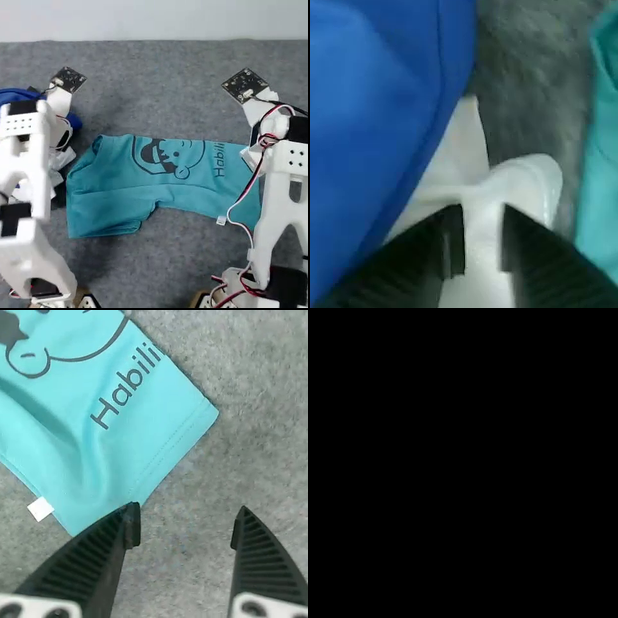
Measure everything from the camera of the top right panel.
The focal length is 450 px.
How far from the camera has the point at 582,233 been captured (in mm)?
158

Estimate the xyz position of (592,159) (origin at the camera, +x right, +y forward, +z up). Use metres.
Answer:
(0.044, 0.152, -0.002)

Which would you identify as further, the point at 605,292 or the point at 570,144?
the point at 570,144

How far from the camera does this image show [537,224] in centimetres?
11.8

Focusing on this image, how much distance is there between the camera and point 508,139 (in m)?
0.17

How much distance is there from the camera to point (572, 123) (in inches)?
6.27

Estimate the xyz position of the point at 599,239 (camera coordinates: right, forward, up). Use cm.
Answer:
(4.8, 15.7, -3.0)

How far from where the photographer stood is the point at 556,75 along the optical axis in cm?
15.7

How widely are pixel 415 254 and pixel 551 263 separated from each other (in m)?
0.03

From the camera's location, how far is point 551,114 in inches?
6.30

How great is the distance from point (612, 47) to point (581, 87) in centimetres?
1.7

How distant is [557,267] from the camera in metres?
0.10

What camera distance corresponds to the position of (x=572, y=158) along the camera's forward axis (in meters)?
0.16

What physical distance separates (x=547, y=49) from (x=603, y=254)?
0.07m

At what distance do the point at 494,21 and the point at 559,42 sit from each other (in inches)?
0.96

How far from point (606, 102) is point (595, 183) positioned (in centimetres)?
2.8

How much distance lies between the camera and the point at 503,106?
6.40 inches

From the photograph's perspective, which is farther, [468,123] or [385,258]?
[468,123]

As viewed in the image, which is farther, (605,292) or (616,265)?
(616,265)

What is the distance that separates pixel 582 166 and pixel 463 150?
44 mm

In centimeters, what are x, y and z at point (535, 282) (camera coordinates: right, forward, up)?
(1.6, 9.7, -2.8)
